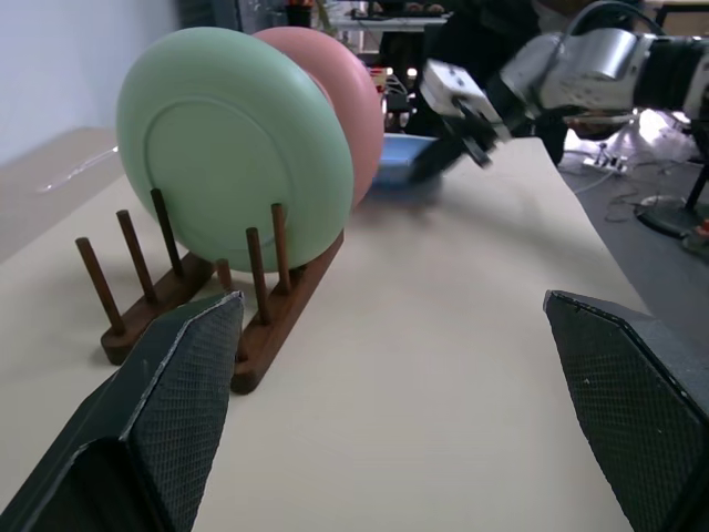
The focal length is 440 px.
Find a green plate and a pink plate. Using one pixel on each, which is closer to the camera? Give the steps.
Green plate: pixel (225, 126), depth ≈ 28.8 cm
Pink plate: pixel (334, 67), depth ≈ 35.8 cm
Comparison: 28.8 < 35.8
Closer to the camera: green plate
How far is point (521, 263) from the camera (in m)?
0.413
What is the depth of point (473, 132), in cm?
44.6
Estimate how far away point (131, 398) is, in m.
0.061
